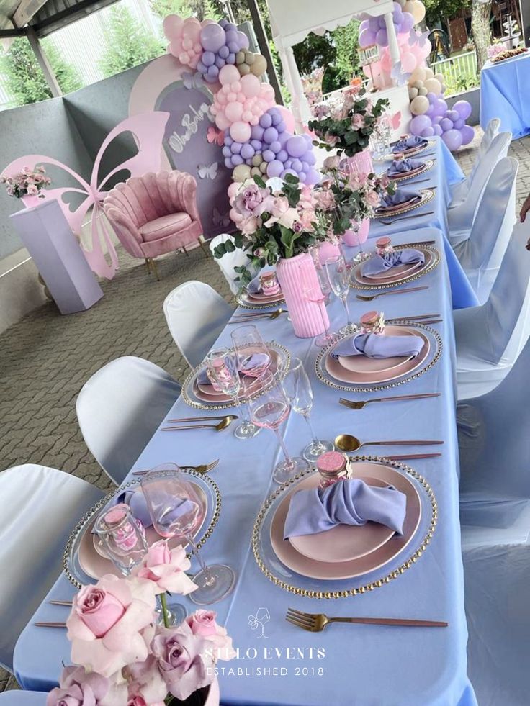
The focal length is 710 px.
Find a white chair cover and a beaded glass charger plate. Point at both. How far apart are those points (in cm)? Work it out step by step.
White chair cover: at (490, 229), depth ≈ 263.6 cm
Beaded glass charger plate: at (369, 563), depth ≈ 115.2 cm
Offset in the image plane ≈ 104.5 cm
Depth offset = 263.6 - 115.2 = 148.4 cm
Total distance = √(offset in the image plane² + depth offset²) = √(104.5² + 148.4²) = 181.5 cm
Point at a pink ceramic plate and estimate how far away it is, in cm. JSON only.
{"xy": [361, 560], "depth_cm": 116.0}
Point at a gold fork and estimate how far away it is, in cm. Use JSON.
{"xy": [324, 621], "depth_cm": 110.5}
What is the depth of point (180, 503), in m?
1.237
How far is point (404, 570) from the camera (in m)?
1.138
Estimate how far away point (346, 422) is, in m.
1.517
